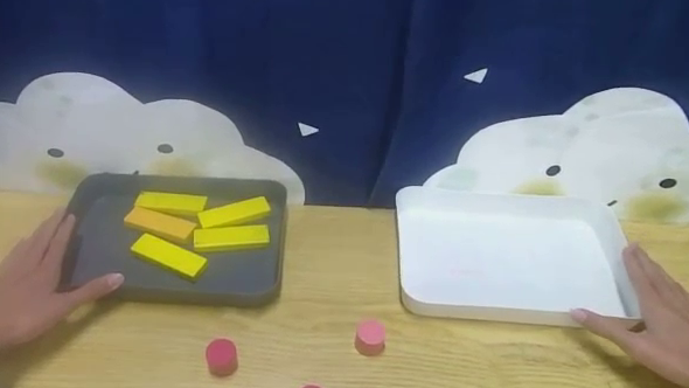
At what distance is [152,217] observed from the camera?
0.682m

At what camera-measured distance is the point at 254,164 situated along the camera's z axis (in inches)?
27.41

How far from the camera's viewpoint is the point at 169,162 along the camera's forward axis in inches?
27.37

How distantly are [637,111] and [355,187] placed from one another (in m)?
0.333

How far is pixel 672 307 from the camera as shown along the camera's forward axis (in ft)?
1.947

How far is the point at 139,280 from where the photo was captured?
64.4cm

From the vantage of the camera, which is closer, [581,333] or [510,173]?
[581,333]

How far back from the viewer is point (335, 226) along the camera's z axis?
0.724m

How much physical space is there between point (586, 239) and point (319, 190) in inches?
13.20

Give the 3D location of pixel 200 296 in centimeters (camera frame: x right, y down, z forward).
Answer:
(-16.3, 12.6, 63.4)

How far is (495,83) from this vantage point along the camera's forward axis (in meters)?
0.607

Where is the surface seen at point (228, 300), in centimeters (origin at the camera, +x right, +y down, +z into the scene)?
(-13.1, 13.1, 63.7)

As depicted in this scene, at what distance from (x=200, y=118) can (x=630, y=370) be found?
542 mm

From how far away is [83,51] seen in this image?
0.563m

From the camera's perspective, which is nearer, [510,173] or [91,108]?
[91,108]

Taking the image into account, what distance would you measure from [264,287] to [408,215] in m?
0.200

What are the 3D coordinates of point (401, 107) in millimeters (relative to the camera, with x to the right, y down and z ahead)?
(61, -104, 605)

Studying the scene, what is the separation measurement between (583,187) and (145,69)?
55.2 cm

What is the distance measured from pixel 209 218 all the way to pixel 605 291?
0.474 metres

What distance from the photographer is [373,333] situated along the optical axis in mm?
593
